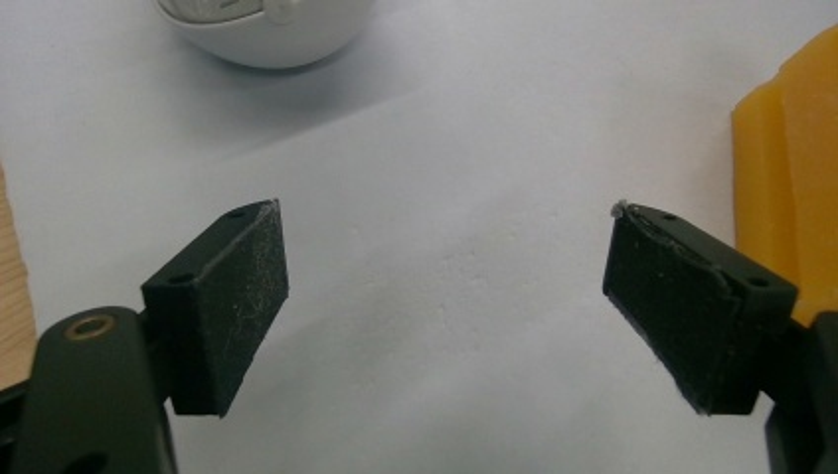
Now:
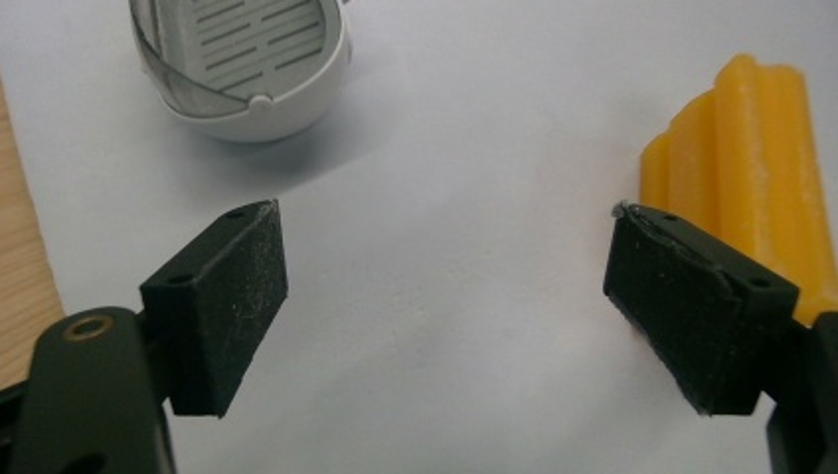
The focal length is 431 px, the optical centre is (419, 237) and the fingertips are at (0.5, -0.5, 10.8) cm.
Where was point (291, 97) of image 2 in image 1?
[315, 0]
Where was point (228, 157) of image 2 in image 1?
[233, 86]
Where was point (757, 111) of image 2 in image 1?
out of view
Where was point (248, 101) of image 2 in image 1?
[261, 1]
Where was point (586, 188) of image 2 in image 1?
[667, 147]
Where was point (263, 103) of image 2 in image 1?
[282, 2]
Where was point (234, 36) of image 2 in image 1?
out of view
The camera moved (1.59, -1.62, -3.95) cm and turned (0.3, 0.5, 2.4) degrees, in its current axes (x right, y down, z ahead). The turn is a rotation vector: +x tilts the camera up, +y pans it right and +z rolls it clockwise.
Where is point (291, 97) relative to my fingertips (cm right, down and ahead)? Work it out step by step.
In image 1: (315, 0)
Lens distortion: small
Without the rotation = (315, 0) rotated by (-0.3, -0.5, -2.4) degrees = (302, 7)
Shift in y = 7 - 97 = -90 px
Pixels from centre = 7 - 237 = -230 px
Depth = (focal length × move down - pixels from centre × move ahead) / shift = (431 × (-1.62) - (-230) × (-3.95)) / (-90) = (-698.22 - 908.5) / (-90) = -1606.72 / (-90) = 17.9 cm
Right of the camera = (x - centre x) × depth / focal length = (291 - 419) × 17.9 / 431 = -5.3 cm
Down from the camera = (y - centre y) × depth / focal length = (97 - 237) × 17.9 / 431 = -5.8 cm
Offset = (right, down, depth) - fingertips = (-5.3, -5.8, 17.9) - (0.5, -0.5, 10.8) = (-5.8, -5.3, 7.1) cm
If I closed now, would that point be between the fingertips? no
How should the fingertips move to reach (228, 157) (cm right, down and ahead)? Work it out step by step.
In image 1: (233, 86)
Lens distortion: small
Without the rotation = (233, 86) rotated by (-0.3, -0.5, -2.4) degrees = (223, 96)
Shift in y = 96 - 157 = -61 px
Pixels from centre = 96 - 237 = -141 px
Depth = (focal length × move down - pixels from centre × move ahead) / shift = (431 × (-1.62) - (-141) × (-3.95)) / (-61) = (-698.22 - 556.95) / (-61) = -1255.17 / (-61) = 20.6 cm
Right of the camera = (x - centre x) × depth / focal length = (228 - 419) × 20.6 / 431 = -9.1 cm
Down from the camera = (y - centre y) × depth / focal length = (157 - 237) × 20.6 / 431 = -3.8 cm
Offset = (right, down, depth) - fingertips = (-9.1, -3.8, 20.6) - (0.5, -0.5, 10.8) = (-9.6, -3.3, 9.8) cm
If I closed now, would that point be between the fingertips? no
